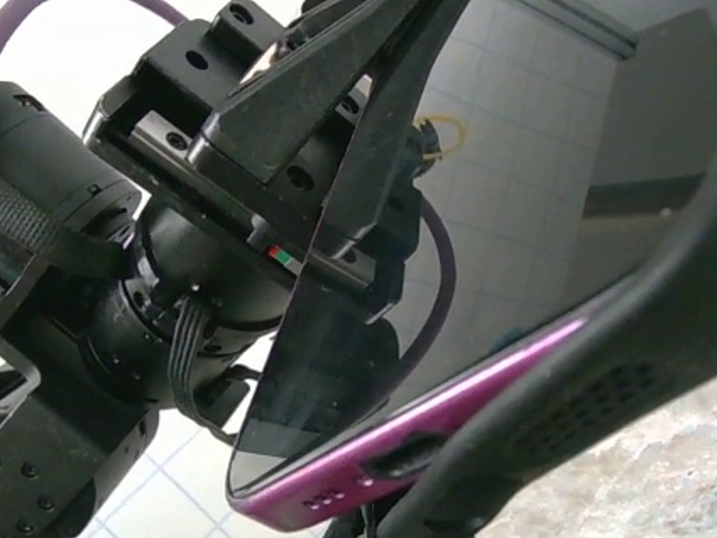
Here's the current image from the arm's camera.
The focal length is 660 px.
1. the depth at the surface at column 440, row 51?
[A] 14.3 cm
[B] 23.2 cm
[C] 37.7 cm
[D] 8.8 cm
[A] 14.3 cm
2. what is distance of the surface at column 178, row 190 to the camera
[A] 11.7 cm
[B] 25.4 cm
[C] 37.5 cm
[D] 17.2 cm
[D] 17.2 cm
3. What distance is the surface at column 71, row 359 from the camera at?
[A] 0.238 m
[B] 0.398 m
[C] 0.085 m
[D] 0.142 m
[A] 0.238 m
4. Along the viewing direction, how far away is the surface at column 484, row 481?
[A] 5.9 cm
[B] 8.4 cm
[A] 5.9 cm
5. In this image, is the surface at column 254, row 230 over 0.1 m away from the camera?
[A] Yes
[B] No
[A] Yes
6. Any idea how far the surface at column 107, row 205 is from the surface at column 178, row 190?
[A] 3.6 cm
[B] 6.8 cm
[B] 6.8 cm
